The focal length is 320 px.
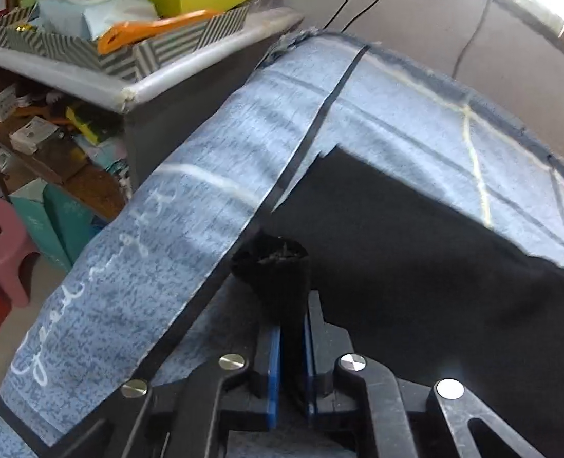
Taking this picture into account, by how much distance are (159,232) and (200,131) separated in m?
0.08

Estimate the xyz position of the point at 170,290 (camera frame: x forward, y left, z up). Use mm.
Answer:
(124, 46, -26)

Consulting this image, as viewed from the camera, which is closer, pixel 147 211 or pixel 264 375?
pixel 264 375

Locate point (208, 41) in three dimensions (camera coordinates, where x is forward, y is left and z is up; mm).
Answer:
(311, 86, 214)

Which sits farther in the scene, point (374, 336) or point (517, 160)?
point (517, 160)

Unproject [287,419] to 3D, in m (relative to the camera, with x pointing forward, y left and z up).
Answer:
(0.106, -0.002, -0.073)

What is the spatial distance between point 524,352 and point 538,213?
0.636ft

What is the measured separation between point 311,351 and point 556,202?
411mm

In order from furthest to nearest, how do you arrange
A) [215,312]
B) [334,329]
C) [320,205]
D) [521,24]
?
1. [521,24]
2. [320,205]
3. [215,312]
4. [334,329]

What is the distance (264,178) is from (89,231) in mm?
592

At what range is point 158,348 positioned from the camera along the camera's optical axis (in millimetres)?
108

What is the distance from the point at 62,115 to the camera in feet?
1.62

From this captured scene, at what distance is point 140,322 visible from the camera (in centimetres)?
11.2

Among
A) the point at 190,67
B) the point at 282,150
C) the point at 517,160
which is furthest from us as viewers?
the point at 517,160

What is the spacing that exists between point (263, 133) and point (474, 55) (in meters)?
0.55

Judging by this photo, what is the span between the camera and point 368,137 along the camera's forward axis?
22.9 centimetres

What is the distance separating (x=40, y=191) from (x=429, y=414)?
0.71 metres

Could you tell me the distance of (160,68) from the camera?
0.26 m

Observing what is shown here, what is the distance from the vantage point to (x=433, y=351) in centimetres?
13.6

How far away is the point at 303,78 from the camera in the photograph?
274 mm

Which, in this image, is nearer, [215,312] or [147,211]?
[215,312]

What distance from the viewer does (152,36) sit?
0.22 m

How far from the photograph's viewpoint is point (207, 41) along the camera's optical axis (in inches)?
12.18
